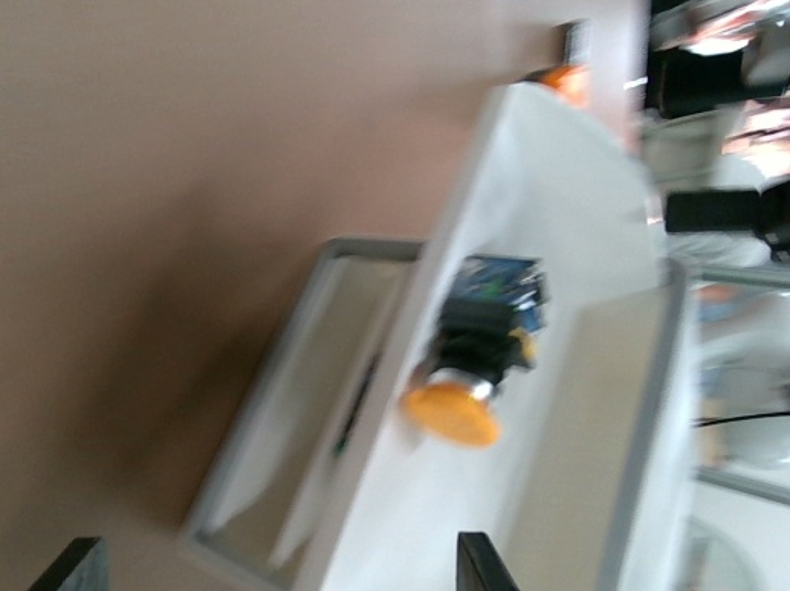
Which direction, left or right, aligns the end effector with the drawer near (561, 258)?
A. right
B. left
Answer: A.
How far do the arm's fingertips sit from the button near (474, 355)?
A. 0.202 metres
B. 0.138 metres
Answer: B.
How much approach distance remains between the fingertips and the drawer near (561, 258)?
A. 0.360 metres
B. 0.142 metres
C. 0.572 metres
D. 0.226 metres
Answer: D.
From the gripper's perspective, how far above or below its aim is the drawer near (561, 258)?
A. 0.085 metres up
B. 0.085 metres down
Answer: A.
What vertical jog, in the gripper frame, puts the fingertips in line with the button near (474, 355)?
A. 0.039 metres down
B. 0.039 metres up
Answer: B.
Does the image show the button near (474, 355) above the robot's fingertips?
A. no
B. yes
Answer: B.
